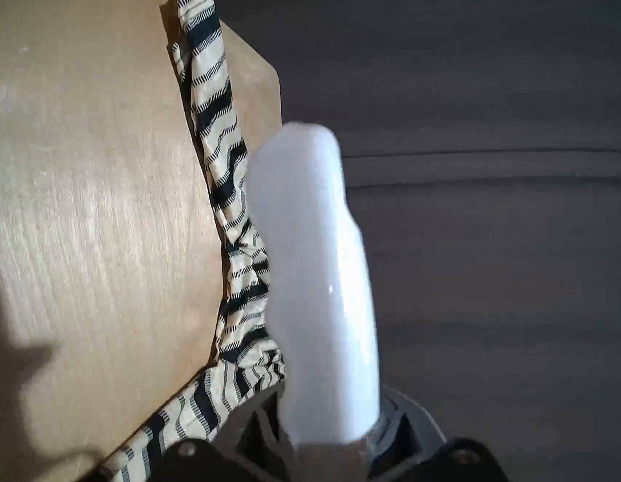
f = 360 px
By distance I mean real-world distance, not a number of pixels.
The vector from point (542, 356) to point (34, 395) has a length of 46.3 in.
The actual distance between point (538, 454) and point (477, 396) is close to 11.8 in.
The 3D distance between point (183, 217) and point (485, 201) comes to 35.3 in.
For point (477, 396) versus point (34, 395), closer to the camera is point (34, 395).
The distance from the camera to point (183, 217) is 10.8 in.
Looking through the camera, point (538, 454) is about 37.5 in away.
Point (542, 356) lies at roughly 37.1 in from the camera.
In this image, the depth of point (518, 34) is roughly 34.2 in.
